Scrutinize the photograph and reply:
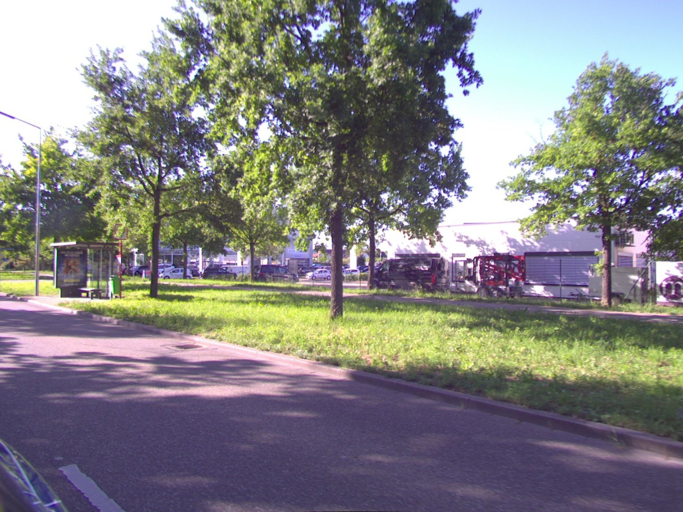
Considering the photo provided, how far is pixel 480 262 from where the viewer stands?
2468cm

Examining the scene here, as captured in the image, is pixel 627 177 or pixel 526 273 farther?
pixel 526 273

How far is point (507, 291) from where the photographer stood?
74.7 ft

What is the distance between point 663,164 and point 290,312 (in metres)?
12.4

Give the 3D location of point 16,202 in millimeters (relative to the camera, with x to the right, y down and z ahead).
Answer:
(-19215, -3114, 25945)

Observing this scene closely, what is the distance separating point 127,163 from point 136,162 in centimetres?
41

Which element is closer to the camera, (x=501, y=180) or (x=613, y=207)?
(x=613, y=207)

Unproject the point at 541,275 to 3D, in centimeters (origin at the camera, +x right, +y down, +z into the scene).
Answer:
(1183, 115, 2473)

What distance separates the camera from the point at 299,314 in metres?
11.3

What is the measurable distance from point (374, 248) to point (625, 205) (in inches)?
1983

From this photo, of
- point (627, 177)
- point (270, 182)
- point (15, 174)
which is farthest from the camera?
point (15, 174)

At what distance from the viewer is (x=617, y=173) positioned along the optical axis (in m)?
15.8

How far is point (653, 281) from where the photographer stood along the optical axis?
17.0m

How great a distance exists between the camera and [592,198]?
15.0 meters

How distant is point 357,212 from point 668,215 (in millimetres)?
12547

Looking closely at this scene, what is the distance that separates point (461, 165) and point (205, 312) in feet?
52.5

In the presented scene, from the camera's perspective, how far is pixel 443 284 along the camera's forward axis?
2381cm

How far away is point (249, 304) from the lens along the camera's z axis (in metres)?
15.8

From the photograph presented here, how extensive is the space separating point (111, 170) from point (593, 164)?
16.5 meters

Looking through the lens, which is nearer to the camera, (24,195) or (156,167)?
(156,167)

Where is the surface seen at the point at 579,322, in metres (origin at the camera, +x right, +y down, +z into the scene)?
(5.82, 1.58, 10.23)

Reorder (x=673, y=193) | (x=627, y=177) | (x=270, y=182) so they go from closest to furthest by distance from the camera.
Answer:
1. (x=270, y=182)
2. (x=627, y=177)
3. (x=673, y=193)

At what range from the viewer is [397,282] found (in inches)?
1091
